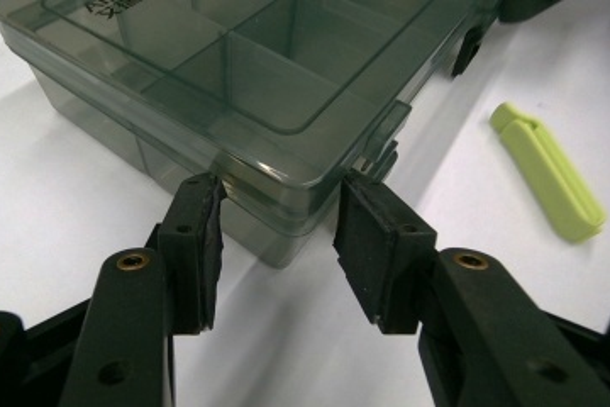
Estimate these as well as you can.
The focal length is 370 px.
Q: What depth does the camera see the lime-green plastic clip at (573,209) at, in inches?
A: 5.3 inches.
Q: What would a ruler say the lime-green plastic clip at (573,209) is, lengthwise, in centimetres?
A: 6.6 centimetres.
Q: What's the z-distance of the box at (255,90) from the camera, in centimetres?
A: 10.2 centimetres.
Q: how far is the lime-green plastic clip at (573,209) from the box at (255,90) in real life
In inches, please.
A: 5.0 inches.
